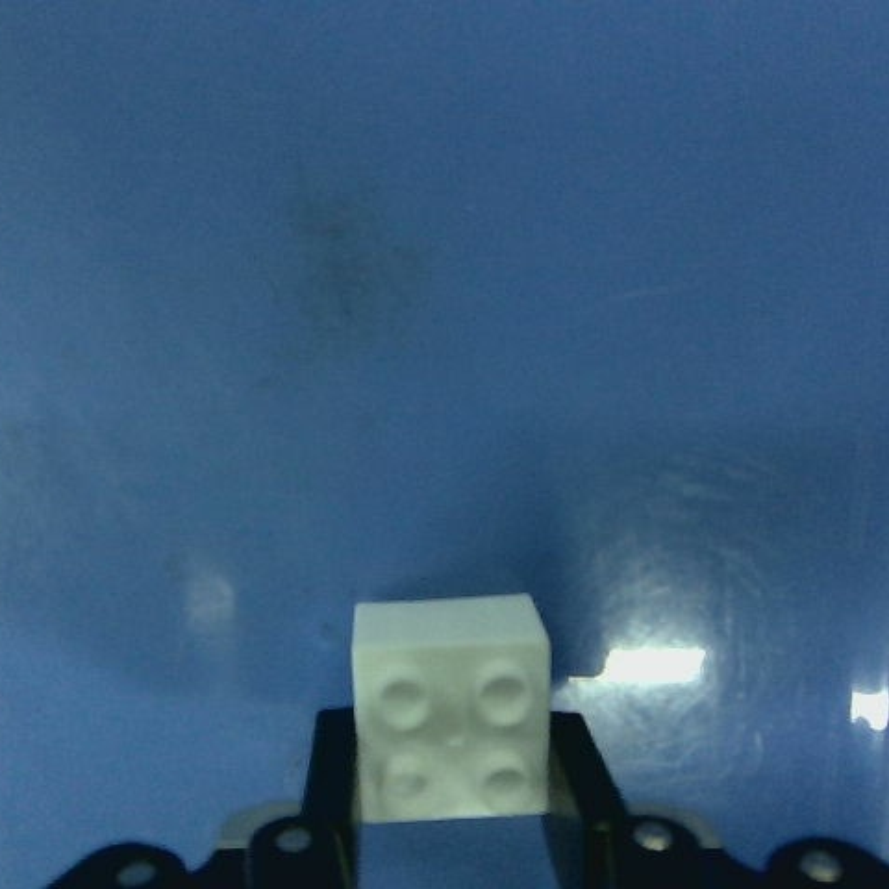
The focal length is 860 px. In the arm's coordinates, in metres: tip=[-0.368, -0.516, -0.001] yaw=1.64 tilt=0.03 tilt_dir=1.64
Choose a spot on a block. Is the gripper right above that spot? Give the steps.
Block: at (450, 671)
Going straight down, the gripper lands at: (458, 755)
Gap right in the image ≈ -0.001 m
Gap up in the image ≈ 0.022 m
Image right, in the arm's axes = (cos(yaw), sin(yaw)) = (cos(1.64), sin(1.64)) = (-0.069, 0.998)
Image up, in the arm's axes = (-sin(yaw), cos(yaw)) = (-0.998, -0.069)
Move = gap right * image right + gap up * image up = -0.001 * (-0.069, 0.998) + 0.022 * (-0.998, -0.069) = (-0.022, -0.003) m
Target = tip + move = (-0.368, -0.516) + (-0.022, -0.003) = (-0.390, -0.519) m
Distance to move = sqrt((-0.022)^2 + (-0.003)^2) = 0.022 m
Lined up (within 0.02 m)? 0.022 >= 0.02, so no
